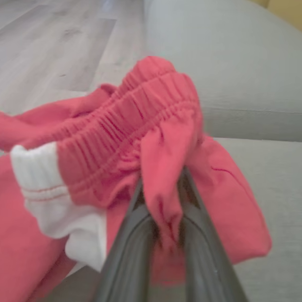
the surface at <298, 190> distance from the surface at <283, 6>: 1198 mm
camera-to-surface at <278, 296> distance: 161 mm
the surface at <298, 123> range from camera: 444 mm
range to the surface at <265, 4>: 1273 mm
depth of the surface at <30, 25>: 1753 mm
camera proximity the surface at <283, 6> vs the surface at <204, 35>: the surface at <204, 35>
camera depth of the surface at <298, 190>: 239 mm
